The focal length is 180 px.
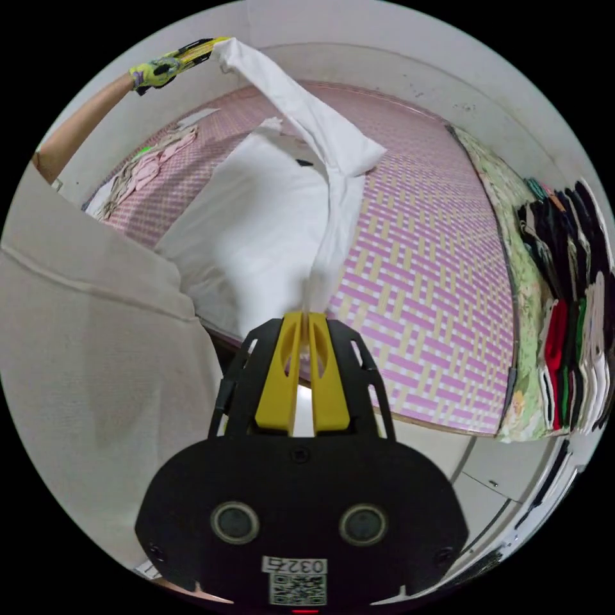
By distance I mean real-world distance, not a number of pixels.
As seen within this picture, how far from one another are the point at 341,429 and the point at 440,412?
1.400 ft

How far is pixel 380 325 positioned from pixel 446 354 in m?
0.186

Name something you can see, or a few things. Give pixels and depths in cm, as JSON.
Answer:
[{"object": "mat", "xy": [416, 269], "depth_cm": 39.8}]

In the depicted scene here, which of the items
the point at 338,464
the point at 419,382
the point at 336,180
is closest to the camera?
the point at 338,464

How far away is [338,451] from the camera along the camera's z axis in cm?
4.4

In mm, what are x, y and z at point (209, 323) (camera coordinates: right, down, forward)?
(-216, 20, 357)

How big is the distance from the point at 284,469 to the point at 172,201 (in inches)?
32.21

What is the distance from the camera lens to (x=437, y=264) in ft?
1.321

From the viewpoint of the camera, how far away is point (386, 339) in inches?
14.02

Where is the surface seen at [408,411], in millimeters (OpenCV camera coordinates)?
(212, 207, 316)

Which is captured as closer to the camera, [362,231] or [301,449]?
[301,449]

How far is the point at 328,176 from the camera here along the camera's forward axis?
1.534 ft

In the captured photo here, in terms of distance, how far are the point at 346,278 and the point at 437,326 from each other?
0.247 meters

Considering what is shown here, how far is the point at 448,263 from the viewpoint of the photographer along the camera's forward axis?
405 millimetres

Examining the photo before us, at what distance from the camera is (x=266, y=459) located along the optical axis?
0.137 feet

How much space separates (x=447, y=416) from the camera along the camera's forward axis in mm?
306

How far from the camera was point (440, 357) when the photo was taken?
1.125ft

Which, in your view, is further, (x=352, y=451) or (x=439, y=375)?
(x=439, y=375)
